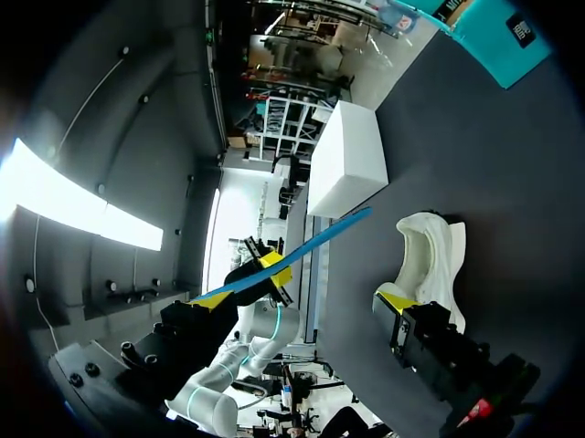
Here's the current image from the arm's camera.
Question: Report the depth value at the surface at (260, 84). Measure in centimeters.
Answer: Estimated at 263.3 centimeters.

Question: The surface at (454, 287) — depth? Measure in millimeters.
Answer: It's 248 millimeters away.

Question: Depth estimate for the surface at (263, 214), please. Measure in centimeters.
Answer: Looks like 428.5 centimeters.

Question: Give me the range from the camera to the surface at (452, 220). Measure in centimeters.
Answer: I'd estimate 27.8 centimeters.

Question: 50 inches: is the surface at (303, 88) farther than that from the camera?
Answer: Yep.

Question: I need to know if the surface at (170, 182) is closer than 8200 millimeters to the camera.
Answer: Yep.

